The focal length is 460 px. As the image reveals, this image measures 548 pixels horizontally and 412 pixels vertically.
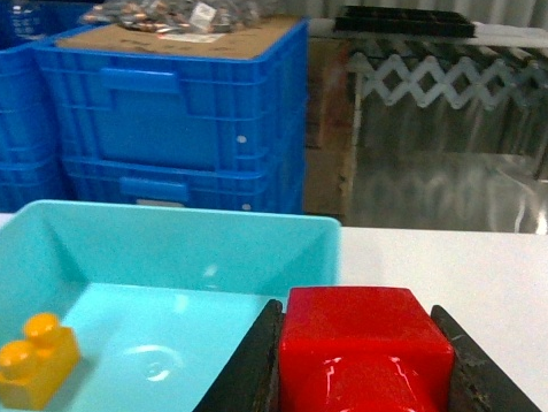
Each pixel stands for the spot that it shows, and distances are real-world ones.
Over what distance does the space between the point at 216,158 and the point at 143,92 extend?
128 mm

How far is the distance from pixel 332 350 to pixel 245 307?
410 mm

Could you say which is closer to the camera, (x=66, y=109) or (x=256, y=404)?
(x=256, y=404)

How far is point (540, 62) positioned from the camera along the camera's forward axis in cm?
140.0

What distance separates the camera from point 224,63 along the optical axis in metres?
0.590

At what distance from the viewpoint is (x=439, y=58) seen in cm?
142.0

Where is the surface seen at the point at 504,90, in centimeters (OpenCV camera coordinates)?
(73.4, -36.9, 142.6)

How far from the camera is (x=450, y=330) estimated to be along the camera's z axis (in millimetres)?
88

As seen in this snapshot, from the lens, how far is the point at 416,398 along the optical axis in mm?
70

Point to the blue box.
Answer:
[163,221]

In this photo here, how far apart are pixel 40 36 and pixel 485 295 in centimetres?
91.8

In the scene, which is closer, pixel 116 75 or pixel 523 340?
pixel 523 340

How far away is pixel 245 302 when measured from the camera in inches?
19.20

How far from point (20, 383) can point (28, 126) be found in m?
0.422

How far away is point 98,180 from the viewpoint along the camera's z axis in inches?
28.20

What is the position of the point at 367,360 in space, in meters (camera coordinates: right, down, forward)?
(0.016, 0.027, 0.080)

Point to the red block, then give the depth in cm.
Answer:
(365, 381), 7.4 cm

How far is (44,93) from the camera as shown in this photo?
2.233 feet

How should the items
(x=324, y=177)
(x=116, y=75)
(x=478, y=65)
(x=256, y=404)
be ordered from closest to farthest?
(x=256, y=404) < (x=116, y=75) < (x=324, y=177) < (x=478, y=65)
